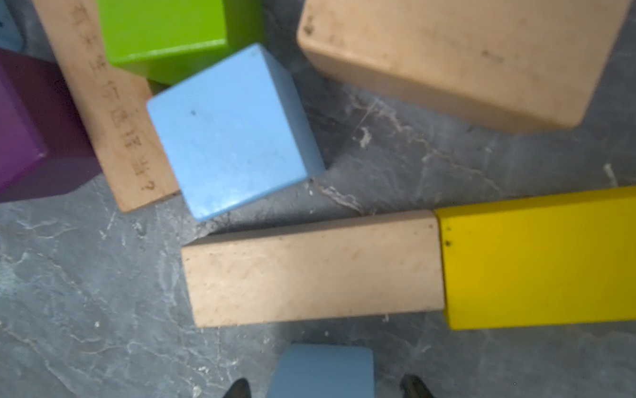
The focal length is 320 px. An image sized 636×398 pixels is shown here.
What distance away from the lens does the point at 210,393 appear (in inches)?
4.67

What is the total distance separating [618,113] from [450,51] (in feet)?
0.196

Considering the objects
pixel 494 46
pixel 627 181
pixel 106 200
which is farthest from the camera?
pixel 106 200

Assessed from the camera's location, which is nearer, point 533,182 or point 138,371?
point 533,182

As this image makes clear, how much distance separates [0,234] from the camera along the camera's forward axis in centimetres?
12.5

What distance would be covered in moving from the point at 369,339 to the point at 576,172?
7.8cm

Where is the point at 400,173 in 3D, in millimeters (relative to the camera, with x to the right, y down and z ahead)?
(25, -7, 97)

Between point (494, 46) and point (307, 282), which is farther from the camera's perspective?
point (307, 282)

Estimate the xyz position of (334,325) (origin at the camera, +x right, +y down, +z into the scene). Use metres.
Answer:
(0.006, 0.040, 0.107)

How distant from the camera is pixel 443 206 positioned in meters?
0.096

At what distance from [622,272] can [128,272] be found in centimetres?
15.1

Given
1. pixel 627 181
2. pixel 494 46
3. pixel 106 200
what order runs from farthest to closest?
1. pixel 106 200
2. pixel 627 181
3. pixel 494 46

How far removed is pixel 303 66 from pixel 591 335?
0.381 ft

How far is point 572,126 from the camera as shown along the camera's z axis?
0.204 ft

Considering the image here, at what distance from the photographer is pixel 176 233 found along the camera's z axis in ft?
0.368

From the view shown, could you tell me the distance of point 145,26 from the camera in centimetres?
7.3

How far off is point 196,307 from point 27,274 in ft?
0.261

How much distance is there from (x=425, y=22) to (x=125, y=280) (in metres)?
0.123

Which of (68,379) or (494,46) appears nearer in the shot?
(494,46)

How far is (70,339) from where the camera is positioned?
0.126 meters

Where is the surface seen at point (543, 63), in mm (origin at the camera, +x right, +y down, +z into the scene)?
(44, -24, 61)

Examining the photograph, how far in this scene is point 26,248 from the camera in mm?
123

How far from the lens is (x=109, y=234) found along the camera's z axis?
0.117m
